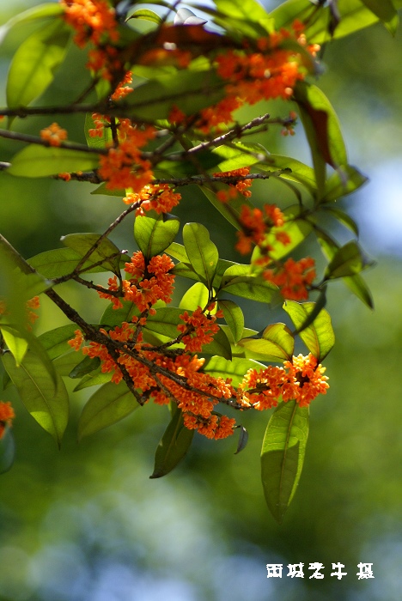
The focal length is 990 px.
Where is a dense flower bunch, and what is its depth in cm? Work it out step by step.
Pixel: (143, 282)
Edges: (100, 297), (173, 266)
Size in pixels = √((173 − 100)² + (297 − 266)²) = 79 px
Actual size ≈ 4.8 cm
Depth = focal length × actual size / size in pixels = 990 × 4.8 / 79 = 60.2 cm
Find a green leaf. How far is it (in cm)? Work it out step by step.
Pixel: (283, 456)
Edges: (275, 519), (291, 401)
Size in pixels = √((291 − 275)² + (519 − 401)²) = 119 px
Actual size ≈ 7.5 cm
Depth = focal length × actual size / size in pixels = 990 × 7.5 / 119 = 62.4 cm
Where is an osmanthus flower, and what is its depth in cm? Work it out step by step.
Pixel: (283, 384)
Edges: (237, 395), (323, 374)
Size in pixels = √((323 − 237)² + (395 − 374)²) = 89 px
Actual size ≈ 5.3 cm
Depth = focal length × actual size / size in pixels = 990 × 5.3 / 89 = 59.0 cm
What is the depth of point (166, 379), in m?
0.59
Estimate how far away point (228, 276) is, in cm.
60.2
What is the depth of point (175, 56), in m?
0.45
